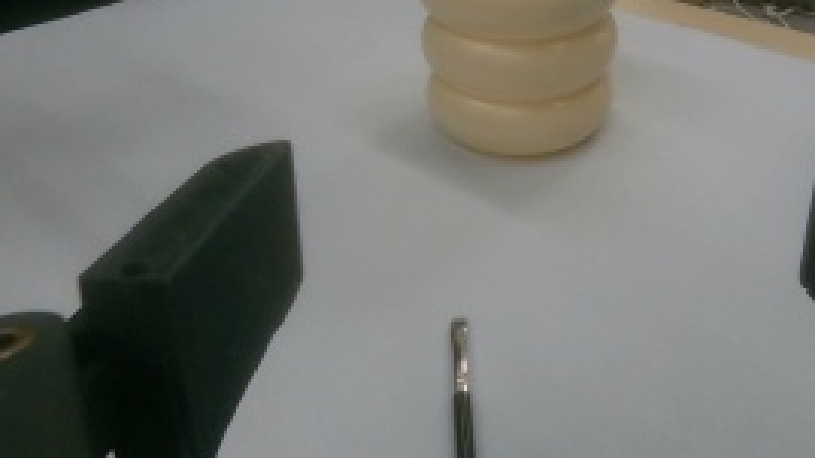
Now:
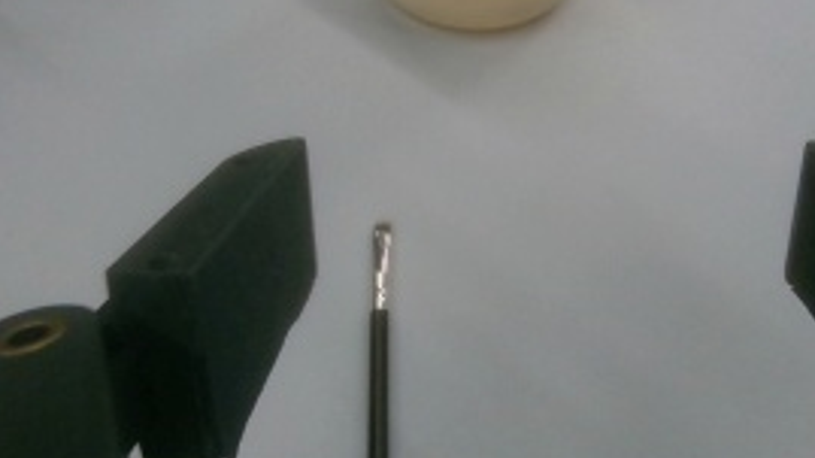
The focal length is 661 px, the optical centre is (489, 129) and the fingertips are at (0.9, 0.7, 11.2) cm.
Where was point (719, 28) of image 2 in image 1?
[751, 137]
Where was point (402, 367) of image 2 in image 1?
[485, 442]
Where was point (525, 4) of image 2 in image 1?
[570, 128]
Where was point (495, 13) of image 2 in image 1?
[544, 138]
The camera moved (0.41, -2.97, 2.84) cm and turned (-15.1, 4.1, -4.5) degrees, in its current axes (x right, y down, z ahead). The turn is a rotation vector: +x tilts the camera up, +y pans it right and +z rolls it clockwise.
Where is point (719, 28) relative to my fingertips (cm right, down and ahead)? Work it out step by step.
Same point in image 1: (751, 137)
Lens distortion: small
With the camera's turn undone = (751, 137) rotated by (15.1, -4.1, 4.5) degrees = (709, -19)
Shift in y = -19 - 28 = -47 px
Pixels from centre = -19 - 129 = -148 px
Depth = (focal length * move down - pixels from centre * move ahead) / shift = (661 * (-2.97) - (-148) * 2.84) / (-47) = (-1963.17 - (-420.32)) / (-47) = -1542.85 / (-47) = 32.8 cm
Right of the camera = (x - centre x) * depth / focal length = (719 - 489) * 32.8 / 661 = 11.4 cm
Down from the camera = (y - centre y) * depth / focal length = (28 - 129) * 32.8 / 661 = -5.0 cm
Offset = (right, down, depth) - fingertips = (11.4, -5.0, 32.8) - (0.9, 0.7, 11.2) = (10.5, -5.7, 21.6) cm
If I closed now, would that point be between the fingertips? no
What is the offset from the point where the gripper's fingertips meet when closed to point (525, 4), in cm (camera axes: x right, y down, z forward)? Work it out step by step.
Same point in image 1: (570, 128)
Lens distortion: small
With the camera's turn undone = (570, 128) rotated by (15.1, -4.1, 4.5) degrees = (531, -45)
Shift in y = -45 - 4 = -49 px
Pixels from centre = -45 - 129 = -174 px
Depth = (focal length * move down - pixels from centre * move ahead) / shift = (661 * (-2.97) - (-174) * 2.84) / (-49) = (-1963.17 - (-494.16)) / (-49) = -1469.01 / (-49) = 30.0 cm
Right of the camera = (x - centre x) * depth / focal length = (525 - 489) * 30.0 / 661 = 1.6 cm
Down from the camera = (y - centre y) * depth / focal length = (4 - 129) * 30.0 / 661 = -5.7 cm
Offset = (right, down, depth) - fingertips = (1.6, -5.7, 30.0) - (0.9, 0.7, 11.2) = (0.7, -6.4, 18.8) cm
If I closed now, would that point be between the fingertips? no
